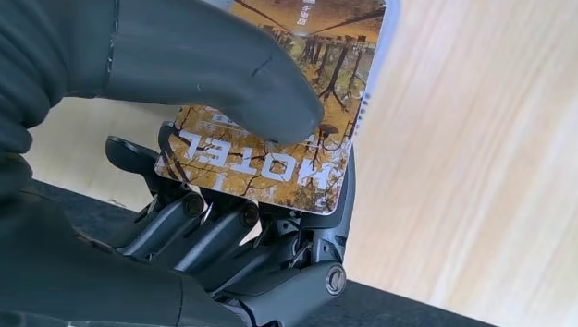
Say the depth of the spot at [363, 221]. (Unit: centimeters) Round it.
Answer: The spot at [363, 221] sits about 23 centimeters away.
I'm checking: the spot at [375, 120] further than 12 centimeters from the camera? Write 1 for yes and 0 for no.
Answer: 1
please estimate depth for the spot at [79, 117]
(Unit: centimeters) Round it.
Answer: It's roughly 19 centimeters from the lens.
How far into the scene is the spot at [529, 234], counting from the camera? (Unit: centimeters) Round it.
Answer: 26 centimeters or so.
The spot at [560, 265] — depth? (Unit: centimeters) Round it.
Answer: I'd say 27 centimeters.
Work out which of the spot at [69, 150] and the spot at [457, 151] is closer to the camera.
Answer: That would be the spot at [69, 150].
